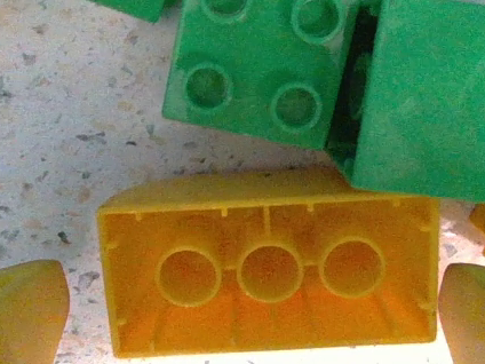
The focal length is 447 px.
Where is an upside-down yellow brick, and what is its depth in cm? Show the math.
Position in the image: (269, 276)
Opposite edges: (103, 268), (437, 251)
Apparent span = √((437 − 103)² + (268 − 251)²) = 334 px
True span ≈ 6.3 cm
Distance from the camera = focal length × true span / apparent span = 447 × 6.3 / 334 = 8.4 cm
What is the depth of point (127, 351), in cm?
8.7
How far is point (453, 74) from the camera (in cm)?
6.9
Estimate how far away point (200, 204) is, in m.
0.08
